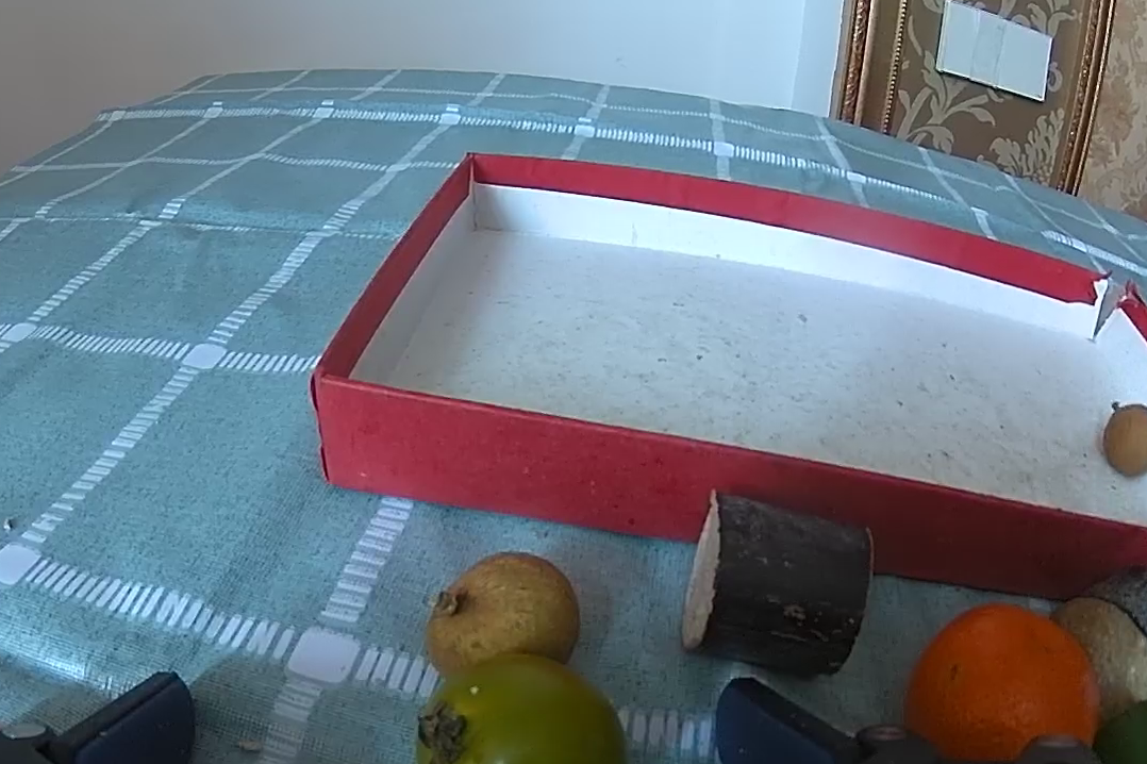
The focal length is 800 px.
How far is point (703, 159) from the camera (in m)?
0.446
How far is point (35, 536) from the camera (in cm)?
19.1
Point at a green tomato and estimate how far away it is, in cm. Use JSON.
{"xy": [524, 754], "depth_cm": 11.9}
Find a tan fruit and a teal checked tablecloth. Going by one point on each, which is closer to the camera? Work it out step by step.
Tan fruit: pixel (502, 609), depth: about 14.7 cm
Teal checked tablecloth: pixel (0, 417), depth: about 23.4 cm
Depths: 14.7 < 23.4
Answer: tan fruit
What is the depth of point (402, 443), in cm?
19.1
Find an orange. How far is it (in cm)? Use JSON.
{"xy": [1002, 694], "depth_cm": 11.8}
